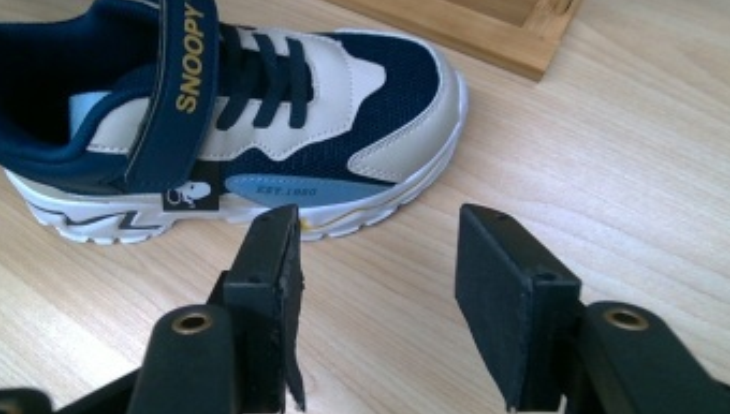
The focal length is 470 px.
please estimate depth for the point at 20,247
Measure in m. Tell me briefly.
The z-distance from the camera to the point at 20,247 is 0.239 meters.
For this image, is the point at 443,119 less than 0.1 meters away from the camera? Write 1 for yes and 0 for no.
0
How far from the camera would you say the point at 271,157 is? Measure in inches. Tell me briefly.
In this image, the depth of the point at 271,157 is roughly 7.2 inches.
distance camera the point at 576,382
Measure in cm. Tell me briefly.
The range from the camera to the point at 576,382 is 7.3 centimeters.
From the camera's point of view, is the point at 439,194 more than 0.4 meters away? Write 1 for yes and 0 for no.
0
